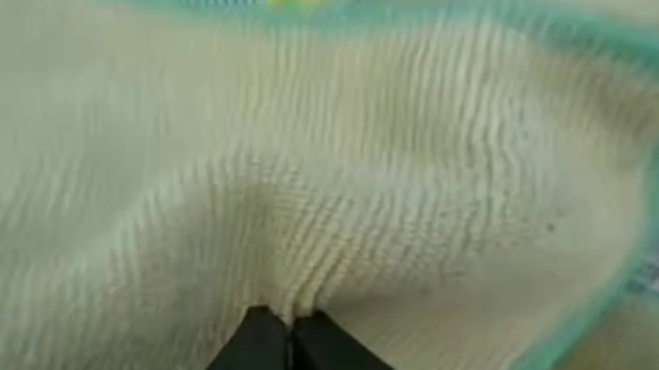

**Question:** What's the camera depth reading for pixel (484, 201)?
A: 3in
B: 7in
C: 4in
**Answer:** C

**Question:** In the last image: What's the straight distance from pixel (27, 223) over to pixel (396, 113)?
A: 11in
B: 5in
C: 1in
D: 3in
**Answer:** D

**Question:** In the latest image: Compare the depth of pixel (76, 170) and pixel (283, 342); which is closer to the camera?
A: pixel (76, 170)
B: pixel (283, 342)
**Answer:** B

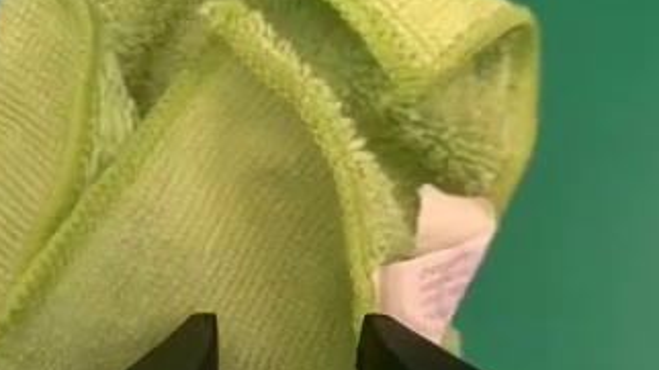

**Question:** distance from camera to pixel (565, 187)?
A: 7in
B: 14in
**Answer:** A

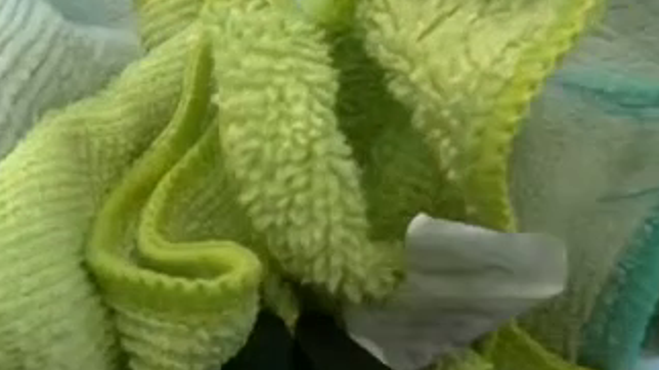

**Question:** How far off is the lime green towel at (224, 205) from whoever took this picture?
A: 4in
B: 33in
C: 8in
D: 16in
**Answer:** A

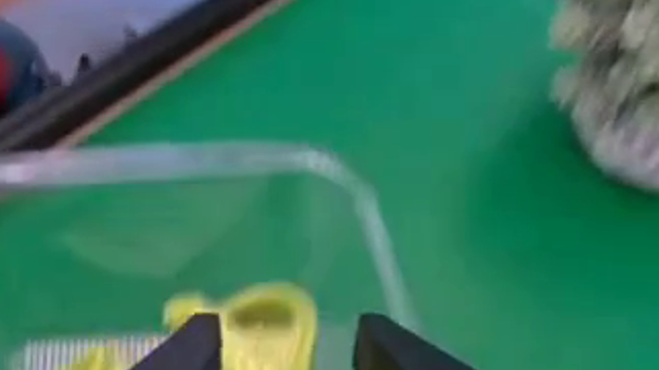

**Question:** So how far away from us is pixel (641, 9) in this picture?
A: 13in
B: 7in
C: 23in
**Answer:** A

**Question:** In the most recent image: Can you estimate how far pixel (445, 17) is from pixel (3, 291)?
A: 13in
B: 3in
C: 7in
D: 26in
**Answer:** A

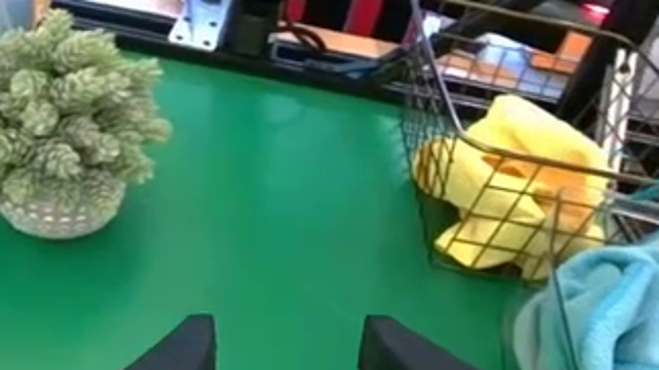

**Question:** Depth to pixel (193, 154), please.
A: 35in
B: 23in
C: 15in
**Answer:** B

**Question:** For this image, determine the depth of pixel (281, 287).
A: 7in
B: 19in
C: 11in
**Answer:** B

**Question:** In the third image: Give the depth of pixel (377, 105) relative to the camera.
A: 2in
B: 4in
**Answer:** B

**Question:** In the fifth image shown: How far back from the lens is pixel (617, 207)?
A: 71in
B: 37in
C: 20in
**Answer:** C

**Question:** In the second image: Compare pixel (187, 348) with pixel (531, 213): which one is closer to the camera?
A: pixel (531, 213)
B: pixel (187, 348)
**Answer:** B

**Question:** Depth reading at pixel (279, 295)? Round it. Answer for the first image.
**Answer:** 4in.

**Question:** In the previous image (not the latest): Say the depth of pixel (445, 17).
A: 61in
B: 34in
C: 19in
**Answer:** C

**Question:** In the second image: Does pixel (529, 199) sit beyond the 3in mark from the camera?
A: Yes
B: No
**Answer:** A

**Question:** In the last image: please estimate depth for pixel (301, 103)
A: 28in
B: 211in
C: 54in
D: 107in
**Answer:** A

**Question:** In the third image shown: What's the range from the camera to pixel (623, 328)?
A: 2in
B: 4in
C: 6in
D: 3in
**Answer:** B

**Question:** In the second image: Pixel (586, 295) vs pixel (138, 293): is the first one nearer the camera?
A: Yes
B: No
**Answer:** B

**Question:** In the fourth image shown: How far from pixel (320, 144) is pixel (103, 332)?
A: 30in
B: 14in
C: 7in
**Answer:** C

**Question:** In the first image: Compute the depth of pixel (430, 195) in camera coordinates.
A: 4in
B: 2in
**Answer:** A

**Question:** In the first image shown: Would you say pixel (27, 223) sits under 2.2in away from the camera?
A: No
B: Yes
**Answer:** A

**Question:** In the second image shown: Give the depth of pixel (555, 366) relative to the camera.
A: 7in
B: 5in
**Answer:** A

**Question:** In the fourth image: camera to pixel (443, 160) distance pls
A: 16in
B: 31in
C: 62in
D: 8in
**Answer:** A

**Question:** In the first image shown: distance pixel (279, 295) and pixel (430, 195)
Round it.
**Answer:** 1in.

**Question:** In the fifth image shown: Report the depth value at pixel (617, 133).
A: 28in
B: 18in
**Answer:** A

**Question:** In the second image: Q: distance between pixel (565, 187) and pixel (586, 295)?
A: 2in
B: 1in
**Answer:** B

